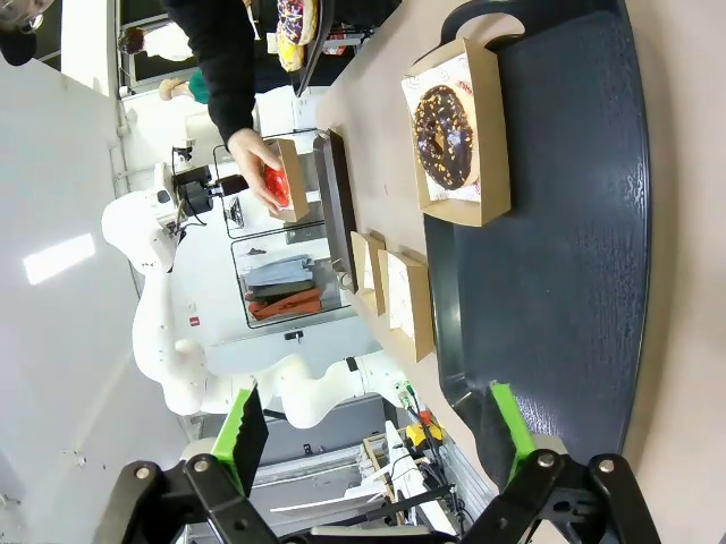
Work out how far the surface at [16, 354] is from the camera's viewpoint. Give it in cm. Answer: 166.5 cm
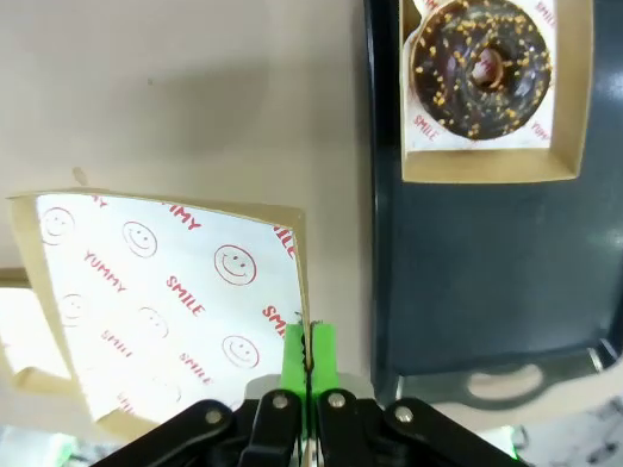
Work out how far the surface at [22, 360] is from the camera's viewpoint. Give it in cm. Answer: 39.4 cm
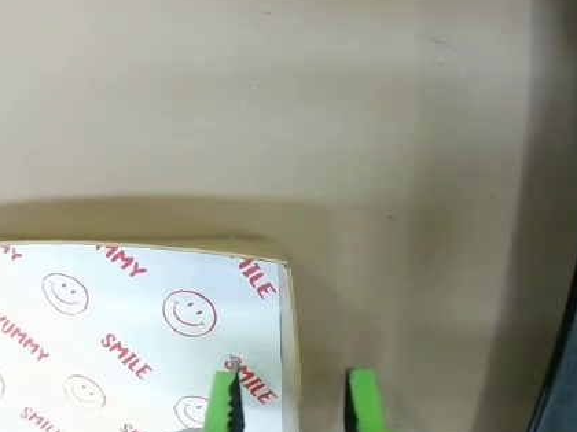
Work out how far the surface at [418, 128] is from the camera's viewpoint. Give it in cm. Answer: 12.4 cm
